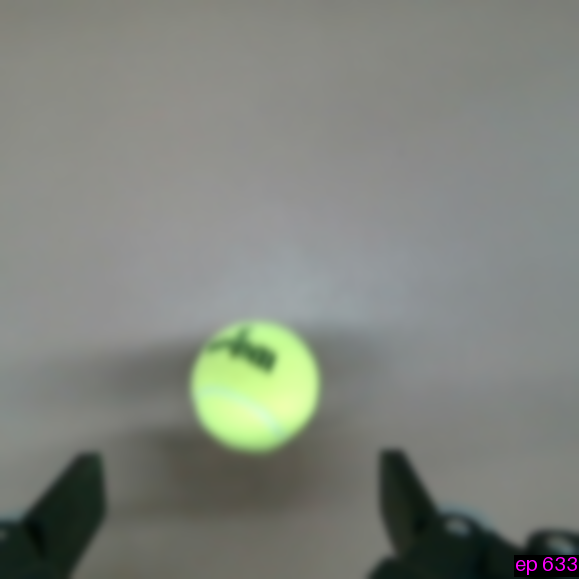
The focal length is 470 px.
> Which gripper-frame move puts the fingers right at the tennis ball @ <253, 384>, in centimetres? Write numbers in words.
Right by zero centimetres / up by zero centimetres / forward by eight centimetres.
